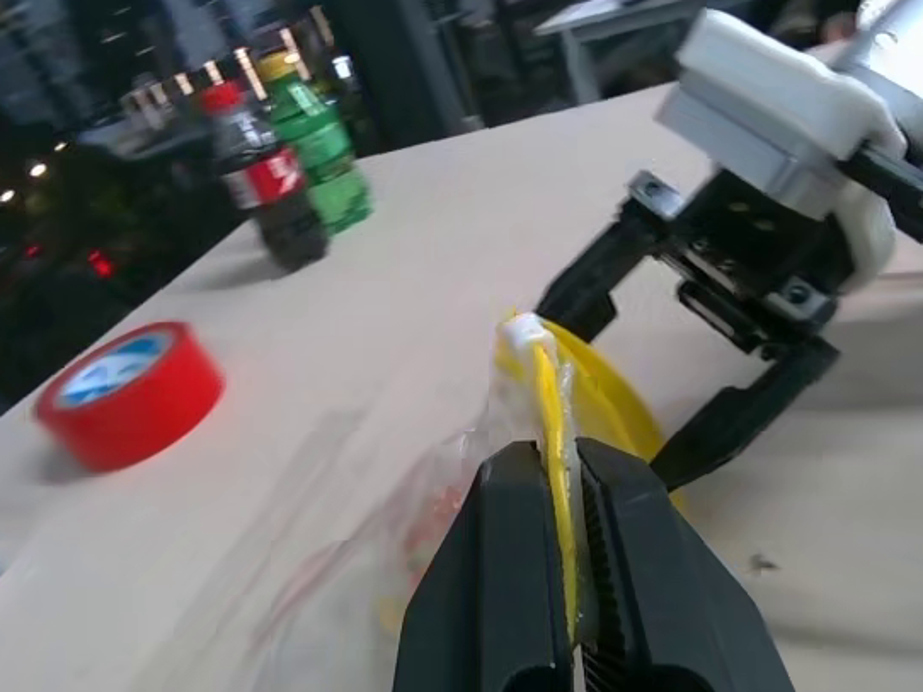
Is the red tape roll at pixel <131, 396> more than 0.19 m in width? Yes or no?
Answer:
No.
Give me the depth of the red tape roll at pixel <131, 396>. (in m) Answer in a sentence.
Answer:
The red tape roll at pixel <131, 396> sits about 0.389 m away.
